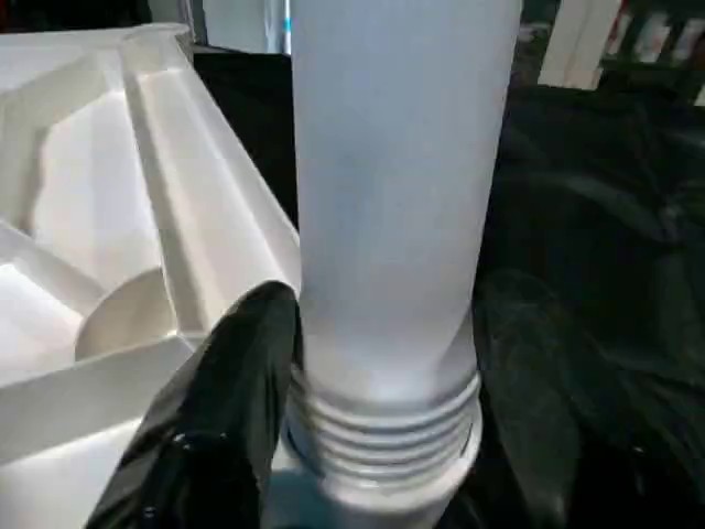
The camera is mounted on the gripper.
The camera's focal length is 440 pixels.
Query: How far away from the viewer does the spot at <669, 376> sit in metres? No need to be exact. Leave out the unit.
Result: 0.20
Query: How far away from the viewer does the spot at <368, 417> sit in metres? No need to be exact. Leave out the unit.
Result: 0.10
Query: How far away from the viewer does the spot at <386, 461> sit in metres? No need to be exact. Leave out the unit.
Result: 0.10
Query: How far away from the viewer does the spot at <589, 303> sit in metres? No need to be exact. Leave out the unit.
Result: 0.24
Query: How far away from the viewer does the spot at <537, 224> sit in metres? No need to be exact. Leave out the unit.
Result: 0.29
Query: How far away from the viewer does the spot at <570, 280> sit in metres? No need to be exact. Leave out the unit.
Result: 0.25
